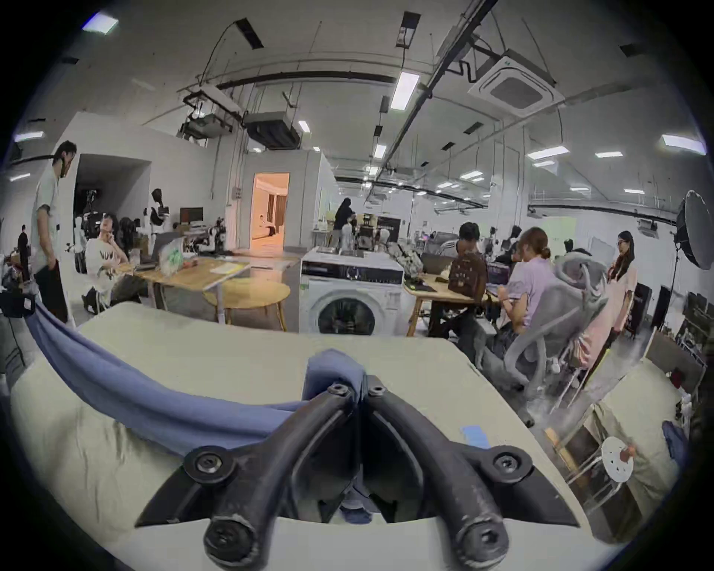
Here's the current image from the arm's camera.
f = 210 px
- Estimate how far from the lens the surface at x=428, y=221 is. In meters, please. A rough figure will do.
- 7.01 m
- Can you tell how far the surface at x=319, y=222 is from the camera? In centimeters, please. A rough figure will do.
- 626 cm
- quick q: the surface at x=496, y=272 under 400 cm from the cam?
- Yep
